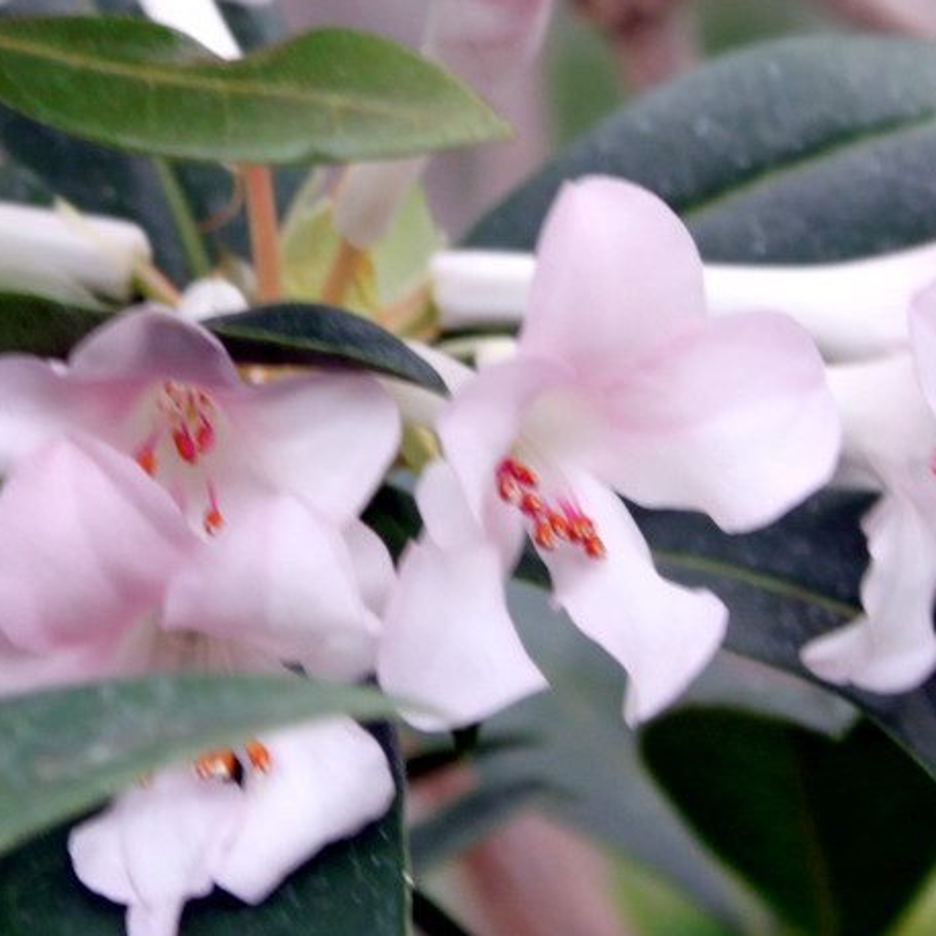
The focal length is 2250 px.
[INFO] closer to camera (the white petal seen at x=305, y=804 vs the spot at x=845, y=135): The white petal seen at x=305, y=804.
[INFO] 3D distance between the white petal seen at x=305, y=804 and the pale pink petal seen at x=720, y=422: 0.056 m.
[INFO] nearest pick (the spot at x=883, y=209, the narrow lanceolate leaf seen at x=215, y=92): The narrow lanceolate leaf seen at x=215, y=92.
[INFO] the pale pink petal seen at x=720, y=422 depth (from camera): 0.220 m.
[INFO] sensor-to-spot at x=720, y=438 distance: 0.221 m.
